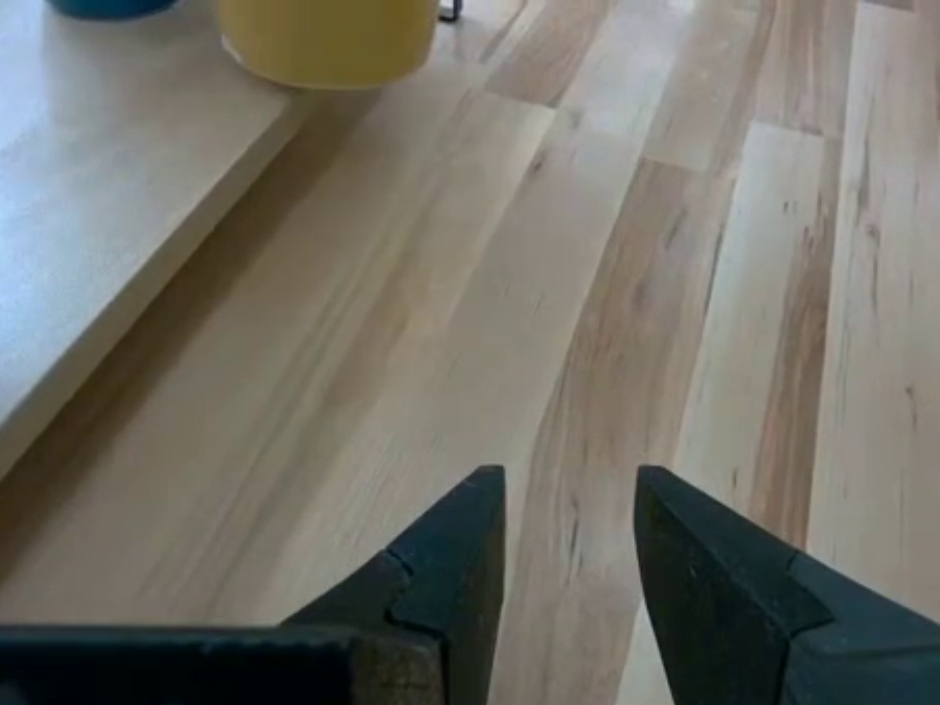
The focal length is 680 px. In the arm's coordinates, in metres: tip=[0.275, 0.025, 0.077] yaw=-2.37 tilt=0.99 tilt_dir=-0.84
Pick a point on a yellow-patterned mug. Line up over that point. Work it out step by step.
Yellow-patterned mug: at (308, 42)
Spot straight below the gripper: (540, 649)
Error right in the picture ≈ -0.077 m
Error up in the picture ≈ 0.170 m
Picture right, in the arm's axes = (cos(yaw), sin(yaw)) = (cos(-2.37), sin(-2.37)) = (-0.717, -0.697)
Picture up, in the arm's axes = (-sin(yaw), cos(yaw)) = (0.697, -0.717)
Move = error right * picture right + error up * picture up = -0.077 * (-0.717, -0.697) + 0.170 * (0.697, -0.717) = (0.174, -0.068) m
Target = tip + move = (0.275, 0.025) + (0.174, -0.068) = (0.449, -0.043) m
Distance to move = sqrt(0.174^2 + (-0.068)^2) = 0.187 m
Already lined up (within 0.02 m)? 0.187 >= 0.02, so no
